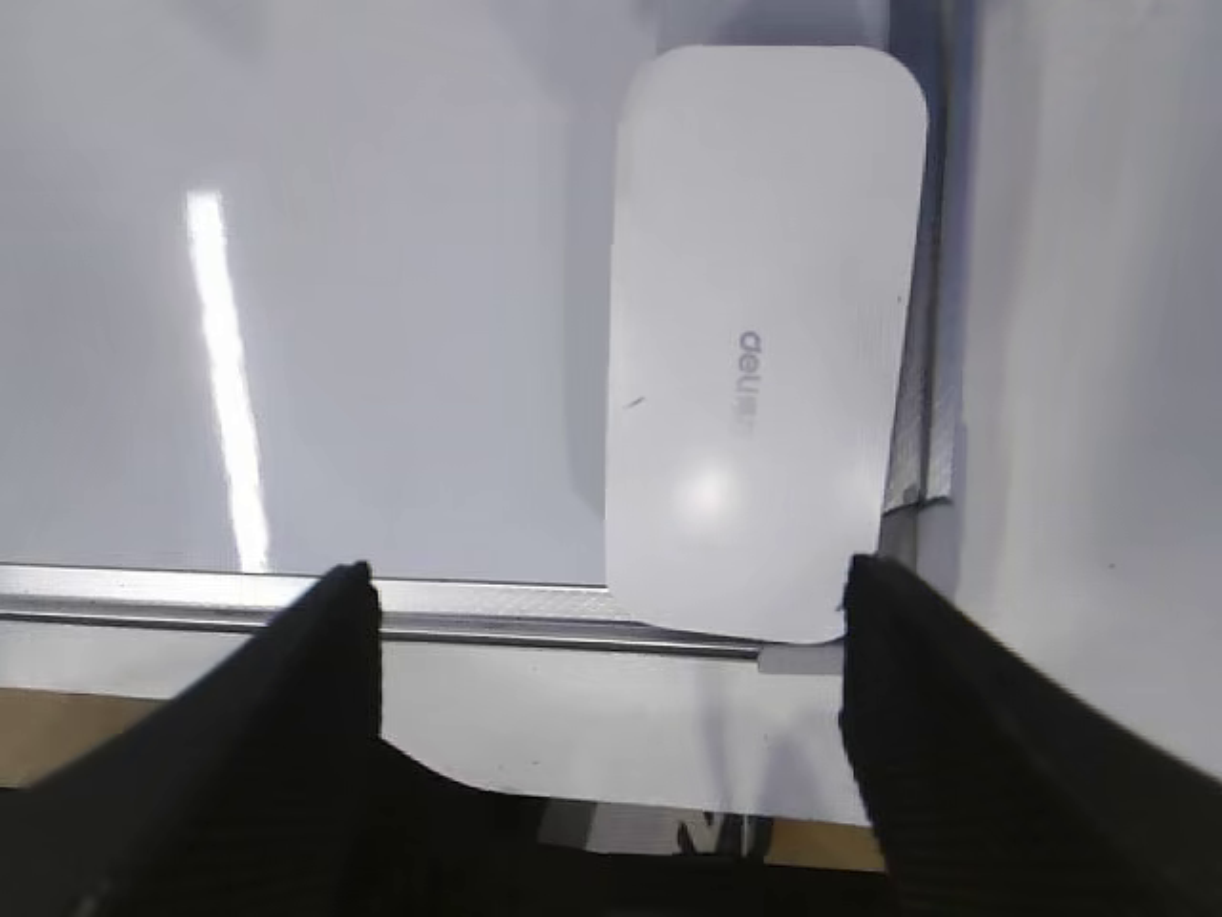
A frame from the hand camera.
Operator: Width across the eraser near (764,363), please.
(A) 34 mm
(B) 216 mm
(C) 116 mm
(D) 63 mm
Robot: (D)
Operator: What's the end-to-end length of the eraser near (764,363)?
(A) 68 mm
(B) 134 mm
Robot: (B)
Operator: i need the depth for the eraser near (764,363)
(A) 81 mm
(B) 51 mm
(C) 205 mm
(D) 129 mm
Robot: (C)
